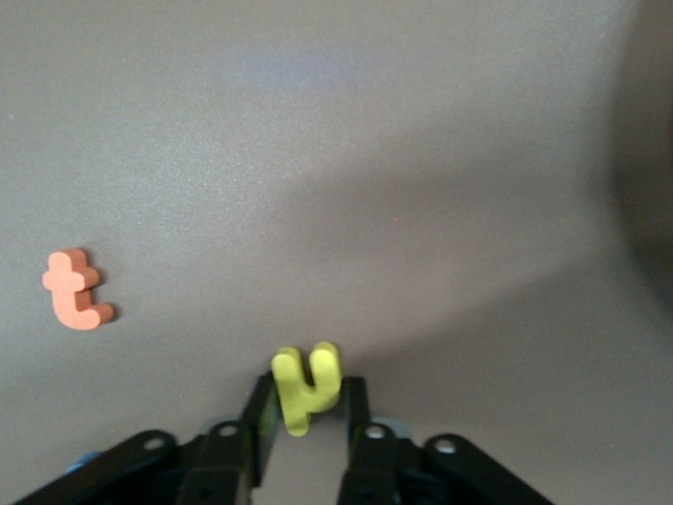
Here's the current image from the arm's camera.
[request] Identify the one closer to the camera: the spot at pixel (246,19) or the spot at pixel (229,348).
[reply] the spot at pixel (246,19)
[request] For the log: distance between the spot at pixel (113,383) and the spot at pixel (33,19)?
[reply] 0.138 m
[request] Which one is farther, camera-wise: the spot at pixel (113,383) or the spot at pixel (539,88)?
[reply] the spot at pixel (113,383)
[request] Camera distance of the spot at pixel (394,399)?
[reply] 0.155 m
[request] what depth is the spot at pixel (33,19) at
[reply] 0.142 m
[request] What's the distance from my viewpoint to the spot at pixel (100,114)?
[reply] 0.146 m
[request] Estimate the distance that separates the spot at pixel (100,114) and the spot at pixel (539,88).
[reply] 0.153 m
